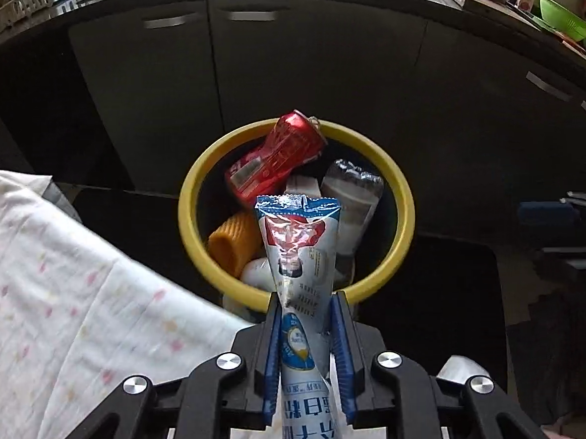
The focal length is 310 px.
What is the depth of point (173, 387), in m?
0.074
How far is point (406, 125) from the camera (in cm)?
62.7
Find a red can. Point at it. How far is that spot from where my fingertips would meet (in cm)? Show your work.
Where the fingertips would meet: at (302, 310), depth ~ 13.1 cm
Red can: at (296, 141), depth ~ 29.9 cm
Forward = object depth - fingertip depth = 29.9 - 13.1 = 16.8 cm
Right of the fingertips ~ -0.6 cm
Down from the fingertips ~ -12.5 cm
Total distance = sqrt(forward**2 + right**2 + down**2) = sqrt(16.8**2 + (-0.6)**2 + (-12.5)**2) = 20.9 cm
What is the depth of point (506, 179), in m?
0.696
